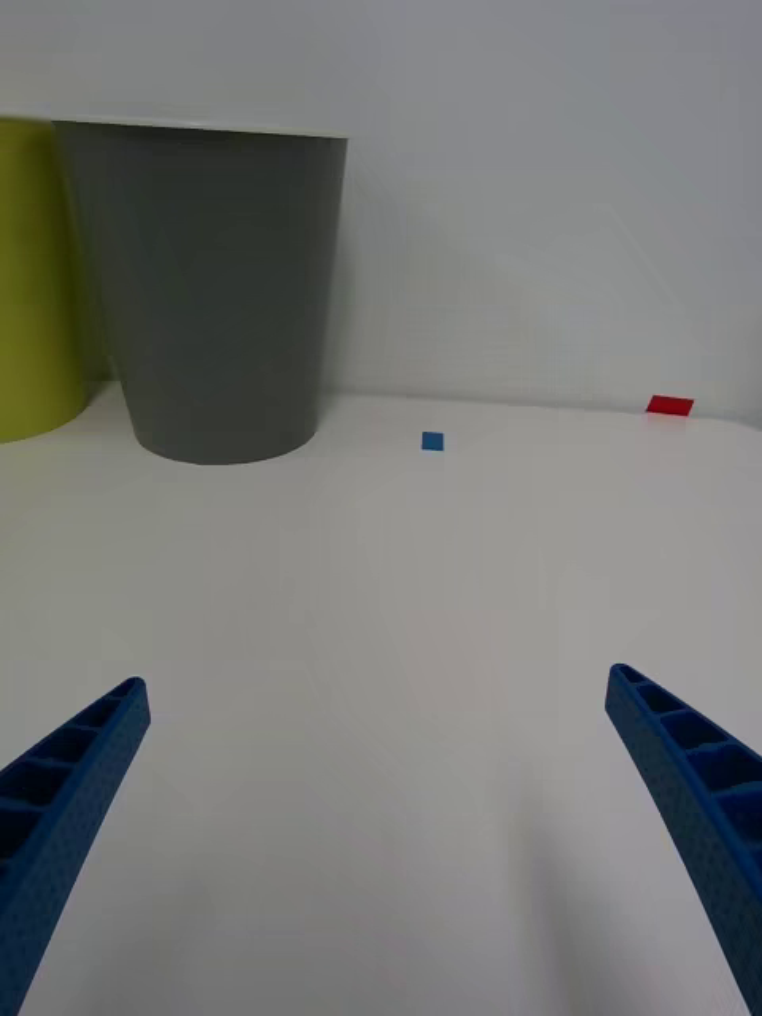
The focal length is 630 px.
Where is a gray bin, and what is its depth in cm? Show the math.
Location: (213, 283)
Edge pixels: (180, 460), (201, 130)
Span in the image = √((201 − 180)² + (460 − 130)²) = 331 px
Actual span ≈ 22.4 cm
Distance = focal length × actual span / span in the image = 630 × 22.4 / 331 = 42.6 cm
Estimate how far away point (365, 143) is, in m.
0.52
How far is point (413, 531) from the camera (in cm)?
41.7
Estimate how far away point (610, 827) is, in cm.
23.9
